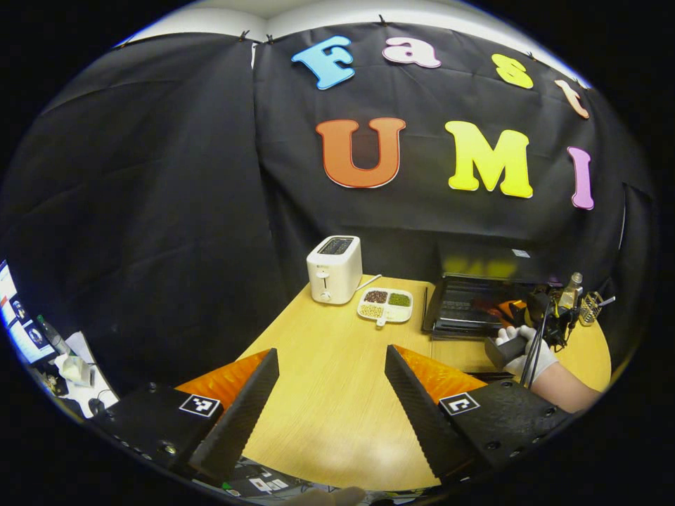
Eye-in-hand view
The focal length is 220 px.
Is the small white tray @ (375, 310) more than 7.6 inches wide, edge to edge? no
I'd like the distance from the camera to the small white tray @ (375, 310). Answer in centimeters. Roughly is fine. 56 centimeters
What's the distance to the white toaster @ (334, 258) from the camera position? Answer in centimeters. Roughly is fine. 57 centimeters
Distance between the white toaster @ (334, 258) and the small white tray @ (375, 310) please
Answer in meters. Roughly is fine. 0.18 meters
